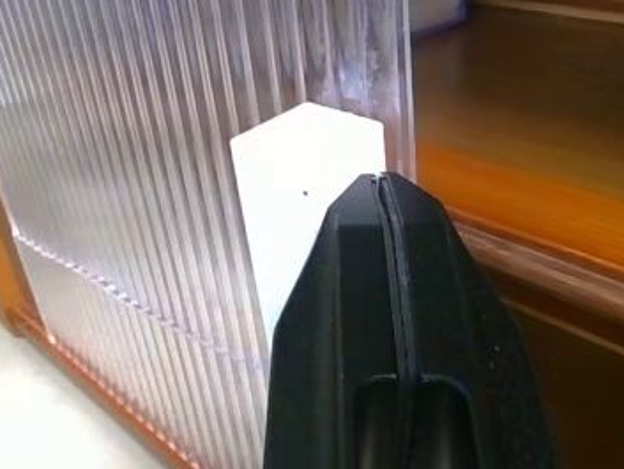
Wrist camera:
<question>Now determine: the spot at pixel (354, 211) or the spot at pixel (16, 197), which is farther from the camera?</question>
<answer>spot at pixel (16, 197)</answer>
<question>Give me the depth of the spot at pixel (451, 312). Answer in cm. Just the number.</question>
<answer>7.7</answer>
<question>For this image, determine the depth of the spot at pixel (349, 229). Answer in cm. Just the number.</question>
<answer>9.1</answer>
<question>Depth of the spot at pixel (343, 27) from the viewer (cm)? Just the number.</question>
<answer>11.0</answer>
